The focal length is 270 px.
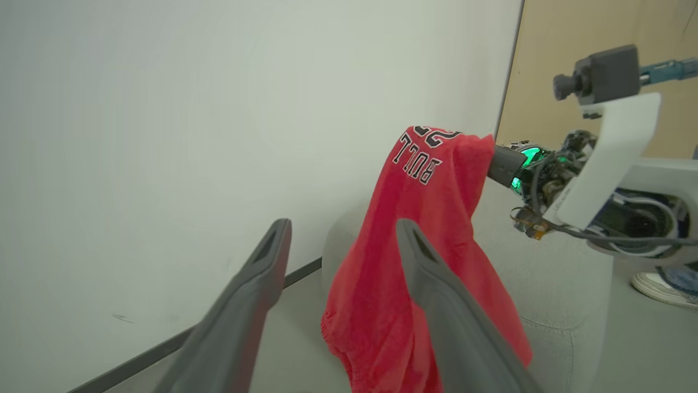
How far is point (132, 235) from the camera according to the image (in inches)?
22.37

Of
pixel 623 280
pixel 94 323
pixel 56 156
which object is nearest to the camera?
pixel 56 156

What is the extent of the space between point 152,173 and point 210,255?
0.26 meters

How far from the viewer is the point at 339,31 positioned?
2.501 ft

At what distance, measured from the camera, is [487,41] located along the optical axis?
1.35 meters

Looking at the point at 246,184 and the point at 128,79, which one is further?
the point at 246,184

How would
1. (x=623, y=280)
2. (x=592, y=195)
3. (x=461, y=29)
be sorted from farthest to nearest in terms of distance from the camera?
(x=461, y=29), (x=623, y=280), (x=592, y=195)

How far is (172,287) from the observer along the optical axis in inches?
26.01

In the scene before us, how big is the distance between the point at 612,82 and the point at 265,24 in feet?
2.28

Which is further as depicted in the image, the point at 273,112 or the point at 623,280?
the point at 623,280

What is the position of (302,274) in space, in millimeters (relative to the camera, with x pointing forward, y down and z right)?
(990, 250, -172)

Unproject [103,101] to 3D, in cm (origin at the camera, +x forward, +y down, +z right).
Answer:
(47.3, -20.2, -46.2)

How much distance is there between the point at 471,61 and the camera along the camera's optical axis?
1.34m

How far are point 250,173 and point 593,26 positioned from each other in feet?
5.38

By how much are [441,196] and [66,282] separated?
2.401 ft

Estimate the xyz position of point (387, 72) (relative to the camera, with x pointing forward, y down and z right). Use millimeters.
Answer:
(957, -498, 144)

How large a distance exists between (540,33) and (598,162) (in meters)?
1.53

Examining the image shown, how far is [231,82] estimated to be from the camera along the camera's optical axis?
2.014ft

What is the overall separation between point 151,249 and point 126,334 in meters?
0.22

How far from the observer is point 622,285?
0.90 metres

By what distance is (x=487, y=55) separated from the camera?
1.39m

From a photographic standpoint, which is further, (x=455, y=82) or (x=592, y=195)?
(x=455, y=82)

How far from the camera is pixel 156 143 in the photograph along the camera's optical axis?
552 millimetres
